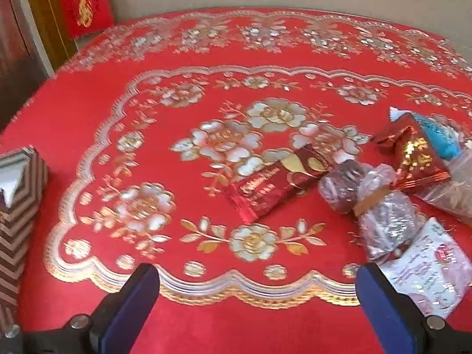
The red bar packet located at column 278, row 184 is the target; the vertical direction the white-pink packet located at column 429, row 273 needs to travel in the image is up.
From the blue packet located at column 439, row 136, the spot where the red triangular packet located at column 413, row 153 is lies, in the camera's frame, 2.0 in to the left, 0.9 in down and 1.0 in back.
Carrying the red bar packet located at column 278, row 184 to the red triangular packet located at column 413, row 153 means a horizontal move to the right in the frame.
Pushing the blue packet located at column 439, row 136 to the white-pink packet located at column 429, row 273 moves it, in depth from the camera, closer
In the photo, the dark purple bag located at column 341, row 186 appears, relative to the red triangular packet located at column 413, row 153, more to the left.
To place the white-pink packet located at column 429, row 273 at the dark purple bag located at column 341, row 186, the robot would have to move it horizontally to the left in the image.
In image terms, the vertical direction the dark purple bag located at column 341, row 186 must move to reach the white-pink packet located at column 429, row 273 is down.
